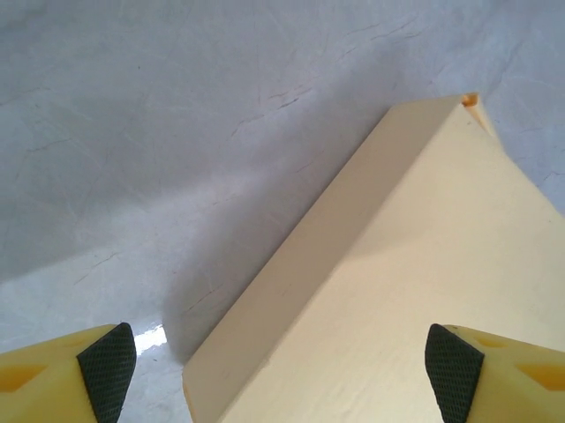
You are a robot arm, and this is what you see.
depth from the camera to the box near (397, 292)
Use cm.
I'd estimate 11.8 centimeters.
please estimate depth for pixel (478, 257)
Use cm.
It's 12.6 centimeters away.
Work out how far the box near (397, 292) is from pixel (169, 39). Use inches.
They're about 4.5 inches apart.
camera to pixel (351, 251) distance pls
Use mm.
113 millimeters.
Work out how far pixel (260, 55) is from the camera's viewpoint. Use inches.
Estimated at 5.2 inches.
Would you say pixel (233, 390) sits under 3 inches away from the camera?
no
